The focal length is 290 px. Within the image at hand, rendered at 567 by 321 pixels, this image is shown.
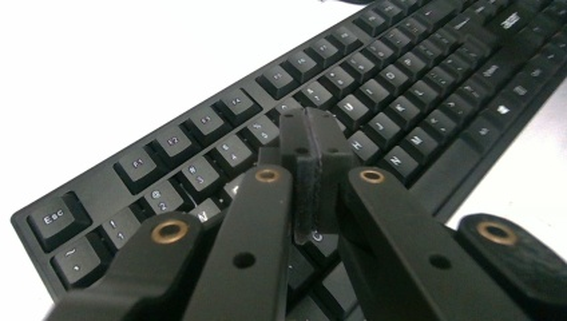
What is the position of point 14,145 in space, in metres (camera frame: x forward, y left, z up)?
(0.151, 0.141, 0.008)

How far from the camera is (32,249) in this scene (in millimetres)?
115

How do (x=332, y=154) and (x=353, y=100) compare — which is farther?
(x=353, y=100)

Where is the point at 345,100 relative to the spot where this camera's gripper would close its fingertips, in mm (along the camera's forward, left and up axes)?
(50, -29, 28)

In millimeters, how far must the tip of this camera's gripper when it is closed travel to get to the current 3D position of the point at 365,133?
63

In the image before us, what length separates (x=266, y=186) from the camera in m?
0.069

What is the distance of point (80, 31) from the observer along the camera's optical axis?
0.637 feet

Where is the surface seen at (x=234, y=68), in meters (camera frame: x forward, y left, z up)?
(0.191, 0.032, 0.060)

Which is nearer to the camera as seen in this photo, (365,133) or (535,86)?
(365,133)

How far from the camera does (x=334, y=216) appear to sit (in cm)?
8.3

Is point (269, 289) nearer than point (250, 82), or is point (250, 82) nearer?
point (269, 289)

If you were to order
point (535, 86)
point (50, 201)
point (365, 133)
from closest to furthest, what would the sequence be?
point (50, 201), point (365, 133), point (535, 86)

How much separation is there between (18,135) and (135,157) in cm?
7.7

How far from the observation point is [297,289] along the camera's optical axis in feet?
0.377

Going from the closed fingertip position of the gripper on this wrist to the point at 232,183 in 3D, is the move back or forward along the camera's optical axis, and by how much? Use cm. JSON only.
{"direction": "forward", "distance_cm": 2.3}

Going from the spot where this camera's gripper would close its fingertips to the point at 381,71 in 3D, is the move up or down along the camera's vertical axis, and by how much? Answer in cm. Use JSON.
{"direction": "up", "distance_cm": 4.8}

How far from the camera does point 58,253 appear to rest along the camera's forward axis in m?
0.111

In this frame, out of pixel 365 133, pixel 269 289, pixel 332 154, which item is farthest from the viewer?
pixel 365 133

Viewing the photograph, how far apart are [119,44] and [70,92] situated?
4.6 centimetres

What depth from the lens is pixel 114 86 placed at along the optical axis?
0.573ft

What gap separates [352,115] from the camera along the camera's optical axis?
0.507 feet

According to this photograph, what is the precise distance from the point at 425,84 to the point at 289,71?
0.265 ft

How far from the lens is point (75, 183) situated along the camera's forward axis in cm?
12.7

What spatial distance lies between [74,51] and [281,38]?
0.137 metres

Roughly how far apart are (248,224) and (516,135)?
0.184 meters

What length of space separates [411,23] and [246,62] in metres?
0.114

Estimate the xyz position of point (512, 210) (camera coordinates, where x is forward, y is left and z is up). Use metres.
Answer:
(0.161, -0.128, -0.028)
